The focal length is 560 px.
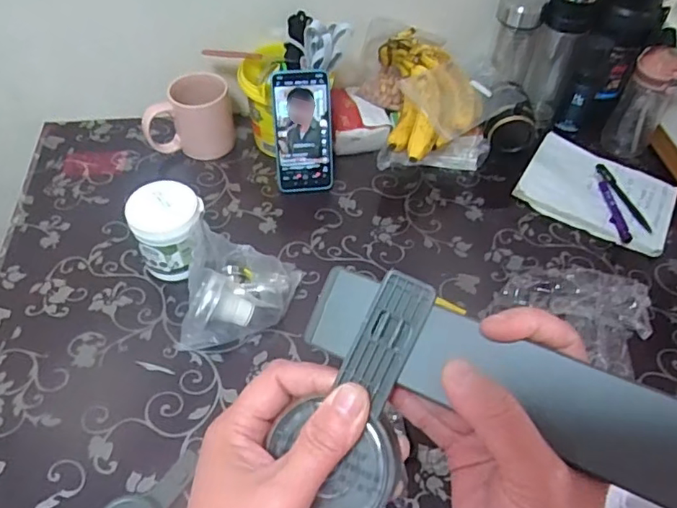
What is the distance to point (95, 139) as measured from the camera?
2.906 feet

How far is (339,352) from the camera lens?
25.2cm

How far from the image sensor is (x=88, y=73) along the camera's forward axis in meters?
1.146

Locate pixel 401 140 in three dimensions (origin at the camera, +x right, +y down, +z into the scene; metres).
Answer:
(0.088, -0.157, 0.772)

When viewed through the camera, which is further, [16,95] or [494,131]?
[16,95]

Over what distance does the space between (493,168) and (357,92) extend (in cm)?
24.6

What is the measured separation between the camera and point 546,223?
79.3 cm

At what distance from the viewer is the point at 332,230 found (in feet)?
2.546

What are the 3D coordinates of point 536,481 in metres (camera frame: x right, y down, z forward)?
(0.073, 0.085, 0.207)

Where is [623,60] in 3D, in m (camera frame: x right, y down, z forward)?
(0.420, -0.285, 0.822)

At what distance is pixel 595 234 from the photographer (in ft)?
2.537

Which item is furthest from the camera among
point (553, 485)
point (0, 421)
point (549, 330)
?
point (0, 421)

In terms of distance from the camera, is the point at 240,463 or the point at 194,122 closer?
the point at 240,463

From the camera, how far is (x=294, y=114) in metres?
0.770

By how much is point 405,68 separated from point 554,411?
27.86 inches

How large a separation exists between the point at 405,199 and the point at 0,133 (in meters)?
0.846

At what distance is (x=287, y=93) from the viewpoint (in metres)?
0.754

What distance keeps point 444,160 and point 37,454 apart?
651 mm

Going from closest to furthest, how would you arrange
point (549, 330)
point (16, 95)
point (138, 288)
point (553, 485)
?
point (553, 485) < point (549, 330) < point (138, 288) < point (16, 95)

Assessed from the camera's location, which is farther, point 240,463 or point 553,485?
point 240,463

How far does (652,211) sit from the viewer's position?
2.588 feet

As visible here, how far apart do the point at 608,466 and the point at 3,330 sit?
67.4 centimetres

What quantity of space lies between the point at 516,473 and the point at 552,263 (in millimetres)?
584
